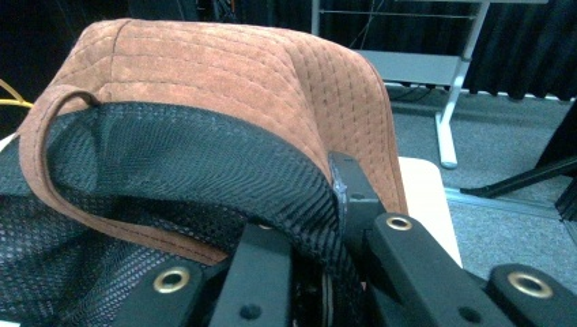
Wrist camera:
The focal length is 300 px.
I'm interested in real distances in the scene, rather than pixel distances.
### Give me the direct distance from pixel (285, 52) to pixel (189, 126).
0.059 m.

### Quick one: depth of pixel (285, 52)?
0.126 m.

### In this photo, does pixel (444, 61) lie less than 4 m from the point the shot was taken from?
Yep.

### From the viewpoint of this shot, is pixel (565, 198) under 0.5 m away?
Nope.

